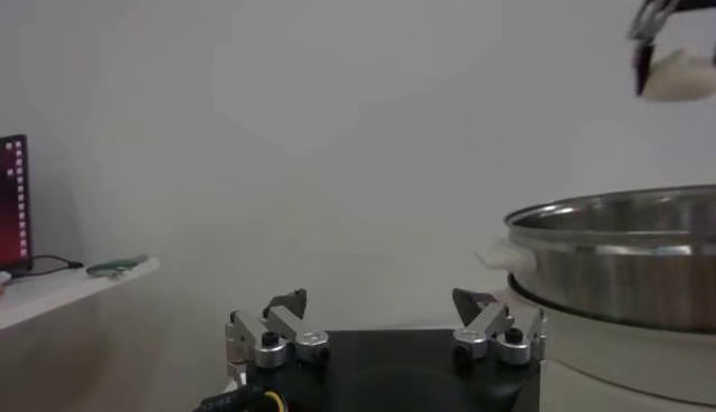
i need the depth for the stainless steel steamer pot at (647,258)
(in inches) 10.3 in
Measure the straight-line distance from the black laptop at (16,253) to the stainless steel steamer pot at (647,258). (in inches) 36.6 in
